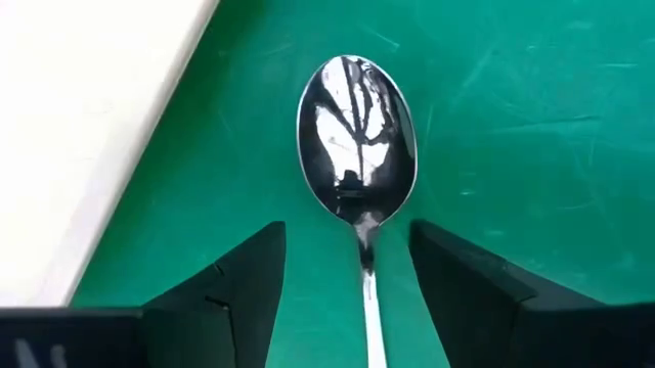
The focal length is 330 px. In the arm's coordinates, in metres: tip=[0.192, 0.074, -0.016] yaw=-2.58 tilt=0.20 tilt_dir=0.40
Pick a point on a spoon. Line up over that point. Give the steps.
Spoon: pixel (357, 138)
Where the gripper would land: (358, 234)
Offset right in the image ~ -0.001 m
Offset up in the image ~ 0.032 m
Image right, in the arm's axes = (cos(yaw), sin(yaw)) = (cos(-2.58), sin(-2.58)) = (-0.846, -0.533)
Image up, in the arm's axes = (-sin(yaw), cos(yaw)) = (0.533, -0.846)
Move = offset right * image right + offset up * image up = -0.001 * (-0.846, -0.533) + 0.032 * (0.533, -0.846) = (0.018, -0.027) m
Goal = tip + move = (0.192, 0.074) + (0.018, -0.027) = (0.210, 0.047) m
Length of the move = sqrt(0.018**2 + (-0.027)**2) = 0.032 m
Lined up before the move (within 0.02 m)? 0.032 >= 0.02, so no
